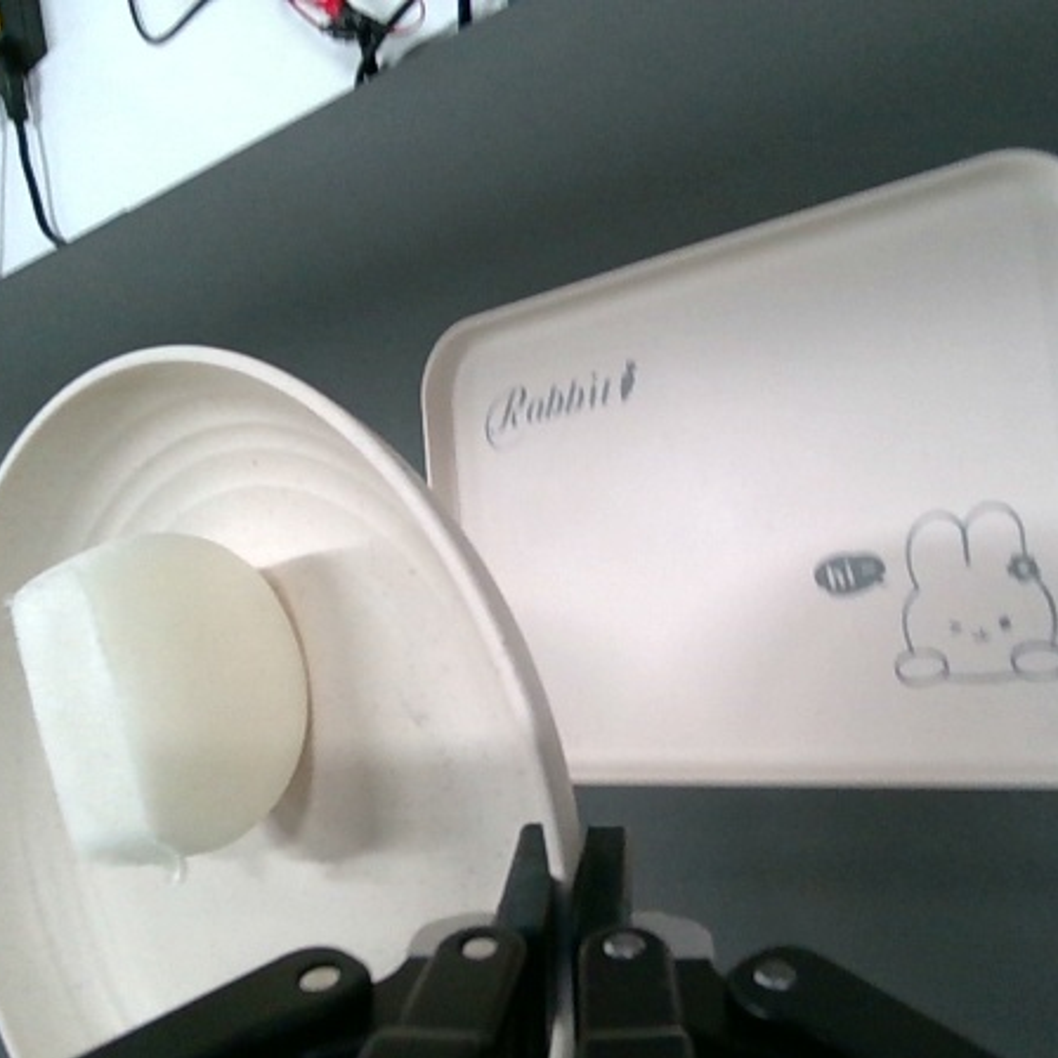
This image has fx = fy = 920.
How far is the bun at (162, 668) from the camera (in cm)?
17.4
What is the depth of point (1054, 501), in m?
0.310
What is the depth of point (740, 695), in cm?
36.8
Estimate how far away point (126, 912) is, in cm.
22.7
